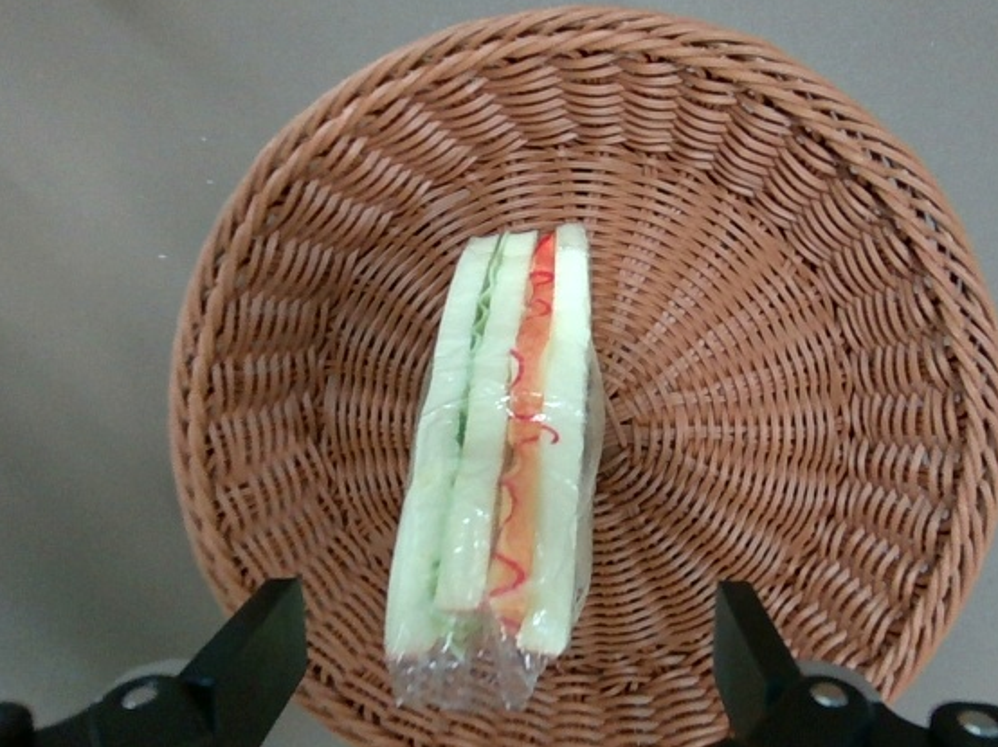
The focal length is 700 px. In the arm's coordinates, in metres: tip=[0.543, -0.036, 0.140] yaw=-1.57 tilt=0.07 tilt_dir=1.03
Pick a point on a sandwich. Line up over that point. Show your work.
Sandwich: pixel (498, 488)
Spot straight below the gripper: (524, 557)
Offset right in the image ~ -0.008 m
Offset up in the image ~ 0.015 m
Image right, in the arm's axes = (cos(yaw), sin(yaw)) = (cos(-1.57), sin(-1.57)) = (0.001, -1.000)
Image up, in the arm's axes = (-sin(yaw), cos(yaw)) = (1.000, 0.001)
Move = offset right * image right + offset up * image up = -0.008 * (0.001, -1.000) + 0.015 * (1.000, 0.001) = (0.015, 0.008) m
Target = tip + move = (0.543, -0.036) + (0.015, 0.008) = (0.558, -0.028) m
Distance to move = sqrt(0.015**2 + 0.008**2) = 0.017 m
Already lined up (within 0.02 m)? 0.017 < 0.02, so yes
